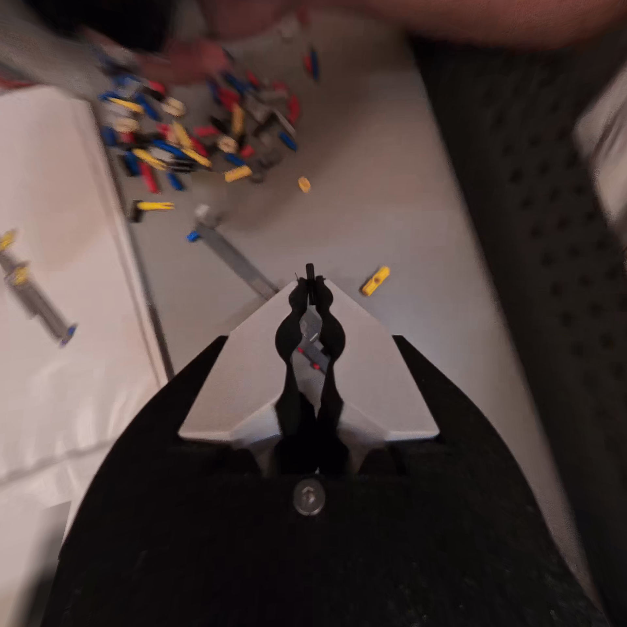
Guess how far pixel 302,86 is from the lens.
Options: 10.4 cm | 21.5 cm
21.5 cm

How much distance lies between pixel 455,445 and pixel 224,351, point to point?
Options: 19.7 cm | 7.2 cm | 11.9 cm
7.2 cm

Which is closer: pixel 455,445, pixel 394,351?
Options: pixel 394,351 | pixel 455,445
pixel 455,445

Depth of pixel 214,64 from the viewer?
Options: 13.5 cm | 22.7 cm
13.5 cm

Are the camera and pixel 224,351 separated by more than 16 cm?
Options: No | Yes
No

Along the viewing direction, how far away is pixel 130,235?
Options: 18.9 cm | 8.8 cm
18.9 cm

